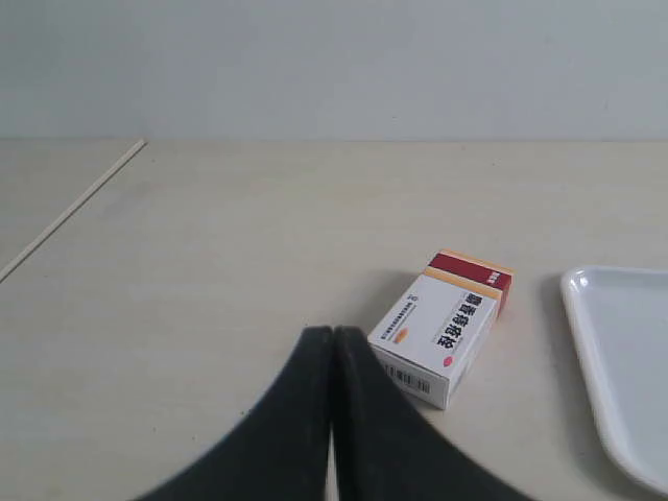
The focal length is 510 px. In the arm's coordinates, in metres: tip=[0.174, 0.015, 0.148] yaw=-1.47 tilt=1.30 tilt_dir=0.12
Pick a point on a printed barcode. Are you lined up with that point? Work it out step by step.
Printed barcode: at (409, 380)
Spot straight below the gripper: below the image
Error right in the image ≈ 0.035 m
Error up in the image ≈ 0.126 m
Image right, in the arm's axes = (cos(yaw), sin(yaw)) = (cos(-1.47), sin(-1.47)) = (0.101, -0.995)
Image up, in the arm's axes = (-sin(yaw), cos(yaw)) = (0.995, 0.101)
Move = error right * image right + error up * image up = 0.035 * (0.101, -0.995) + 0.126 * (0.995, 0.101) = (0.129, -0.022) m
Target = tip + move = (0.174, 0.015) + (0.129, -0.022) = (0.303, -0.007) m
Distance to move = sqrt(0.129^2 + (-0.022)^2) = 0.131 m
Lined up (within 0.02 m)? 0.131 >= 0.02, so no
